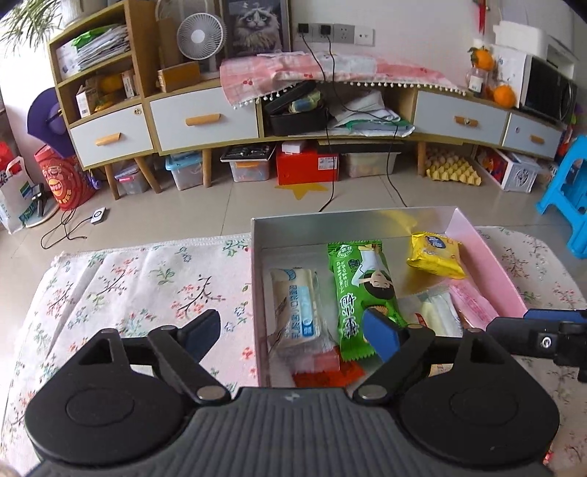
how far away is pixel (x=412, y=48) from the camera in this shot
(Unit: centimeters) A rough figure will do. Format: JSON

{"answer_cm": 83}

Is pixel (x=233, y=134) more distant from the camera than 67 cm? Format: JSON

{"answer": true}

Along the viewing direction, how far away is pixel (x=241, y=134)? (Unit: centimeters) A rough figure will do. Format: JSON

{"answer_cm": 85}

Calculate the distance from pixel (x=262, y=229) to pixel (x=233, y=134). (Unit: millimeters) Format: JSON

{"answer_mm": 693}

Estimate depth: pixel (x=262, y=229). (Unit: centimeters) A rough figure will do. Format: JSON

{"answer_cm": 28}

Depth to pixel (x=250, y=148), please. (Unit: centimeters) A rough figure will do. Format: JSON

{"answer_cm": 92}

